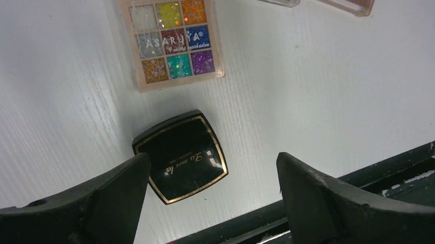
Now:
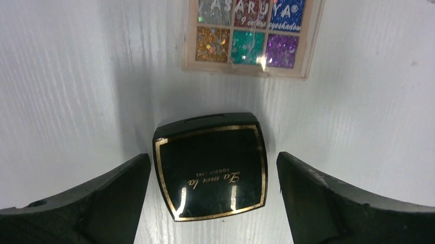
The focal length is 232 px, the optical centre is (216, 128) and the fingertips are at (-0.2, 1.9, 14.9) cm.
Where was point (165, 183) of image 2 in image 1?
[149, 175]
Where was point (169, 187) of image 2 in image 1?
[153, 177]
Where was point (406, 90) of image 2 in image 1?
[300, 65]
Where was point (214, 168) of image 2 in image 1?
[181, 154]
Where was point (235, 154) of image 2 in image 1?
[193, 140]
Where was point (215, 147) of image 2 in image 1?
[177, 138]
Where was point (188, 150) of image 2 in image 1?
[158, 146]
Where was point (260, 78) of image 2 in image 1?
[195, 84]
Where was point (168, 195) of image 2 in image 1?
[154, 184]
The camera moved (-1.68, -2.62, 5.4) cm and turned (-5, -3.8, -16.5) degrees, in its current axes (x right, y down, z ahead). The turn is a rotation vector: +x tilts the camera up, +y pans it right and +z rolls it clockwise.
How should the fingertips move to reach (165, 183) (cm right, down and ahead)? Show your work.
Match in image 1: (149, 175)
Lens distortion: small
Corrected for the turn = (149, 175) rotated by (5, 3.8, 16.5) degrees = (158, 136)
Shift in y = 136 − 183 = -47 px
Pixels from centre = 136 − 128 = 8 px
Depth = (focal length × move down − pixels from centre × move ahead) / shift = (232 × (-2.62) − 8 × 5.4) / (-47) = (-607.84 − 43.2) / (-47) = -651.04 / (-47) = 13.9 cm
Right of the camera = (x − centre x) × depth / focal length = (165 − 216) × 13.9 / 232 = -3.1 cm
Down from the camera = (y − centre y) × depth / focal length = (183 − 128) × 13.9 / 232 = 3.3 cm
Offset = (right, down, depth) − fingertips = (-3.1, 3.3, 13.9) − (-0.2, 1.9, 14.9) = (-2.9, 1.4, -1.0) cm
If I closed now, would that point be between the fingertips? maybe
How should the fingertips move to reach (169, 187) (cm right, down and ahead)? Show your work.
Match in image 1: (153, 177)
Lens distortion: small
Corrected for the turn = (153, 177) rotated by (5, 3.8, 16.5) degrees = (162, 139)
Shift in y = 139 − 187 = -48 px
Pixels from centre = 139 − 128 = 11 px
Depth = (focal length × move down − pixels from centre × move ahead) / shift = (232 × (-2.62) − 11 × 5.4) / (-48) = (-607.84 − 59.4) / (-48) = -667.24 / (-48) = 13.9 cm
Right of the camera = (x − centre x) × depth / focal length = (169 − 216) × 13.9 / 232 = -2.8 cm
Down from the camera = (y − centre y) × depth / focal length = (187 − 128) × 13.9 / 232 = 3.5 cm
Offset = (right, down, depth) − fingertips = (-2.8, 3.5, 13.9) − (-0.2, 1.9, 14.9) = (-2.6, 1.6, -1.0) cm
If I closed now, would that point be between the fingertips? maybe
